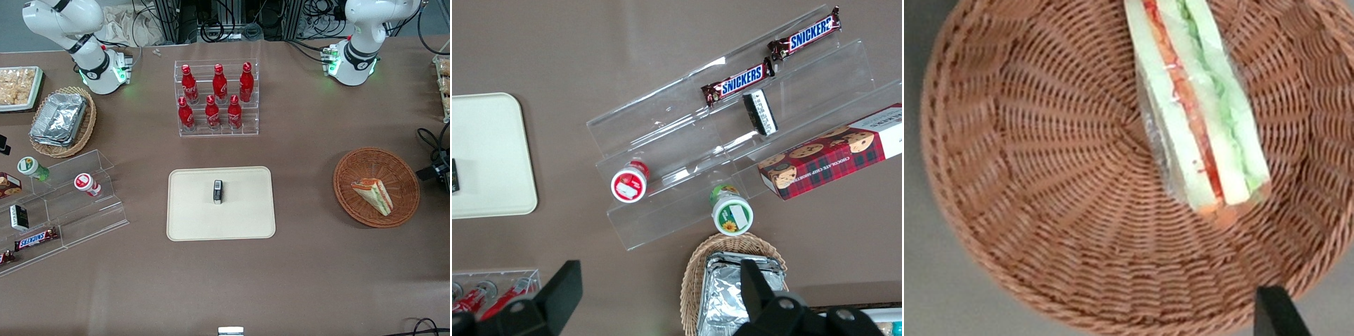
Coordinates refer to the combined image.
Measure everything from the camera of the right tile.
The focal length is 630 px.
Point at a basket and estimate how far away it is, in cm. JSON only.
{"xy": [1040, 178], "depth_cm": 45.7}
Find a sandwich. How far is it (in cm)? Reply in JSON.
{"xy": [1192, 96], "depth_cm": 35.1}
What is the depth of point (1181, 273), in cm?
46.5
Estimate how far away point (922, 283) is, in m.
0.496
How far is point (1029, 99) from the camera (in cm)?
43.7
